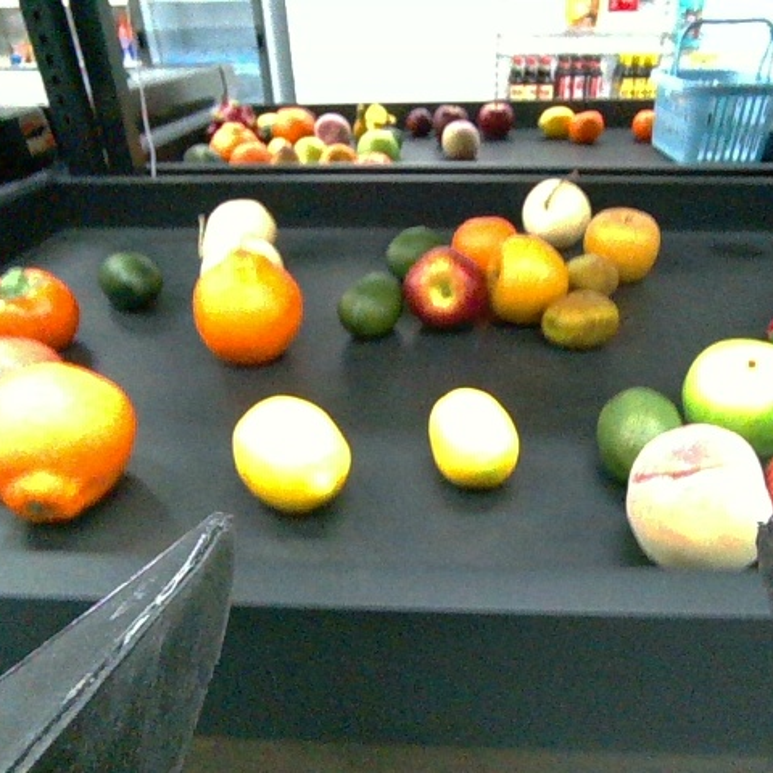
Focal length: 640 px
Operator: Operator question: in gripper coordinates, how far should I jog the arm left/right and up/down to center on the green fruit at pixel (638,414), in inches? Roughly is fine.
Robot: Right by 5 in and down by 6 in.
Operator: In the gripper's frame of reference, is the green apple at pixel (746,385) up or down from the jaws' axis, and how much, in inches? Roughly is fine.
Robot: Down by 6 in.
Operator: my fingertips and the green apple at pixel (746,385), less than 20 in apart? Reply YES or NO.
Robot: YES.
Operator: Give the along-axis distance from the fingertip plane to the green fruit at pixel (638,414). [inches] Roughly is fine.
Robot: 11 in.
